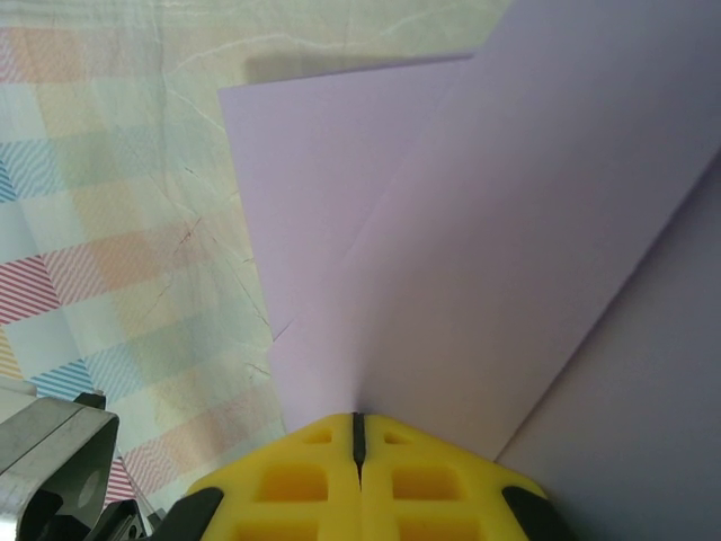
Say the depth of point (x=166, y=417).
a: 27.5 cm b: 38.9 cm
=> a
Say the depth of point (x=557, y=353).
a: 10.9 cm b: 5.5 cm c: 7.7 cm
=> b
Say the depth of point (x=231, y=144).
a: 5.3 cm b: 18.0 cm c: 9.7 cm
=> c
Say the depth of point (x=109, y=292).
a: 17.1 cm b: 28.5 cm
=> b
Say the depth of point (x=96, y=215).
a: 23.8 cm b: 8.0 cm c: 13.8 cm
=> a
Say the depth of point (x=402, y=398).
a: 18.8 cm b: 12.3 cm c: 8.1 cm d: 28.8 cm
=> c
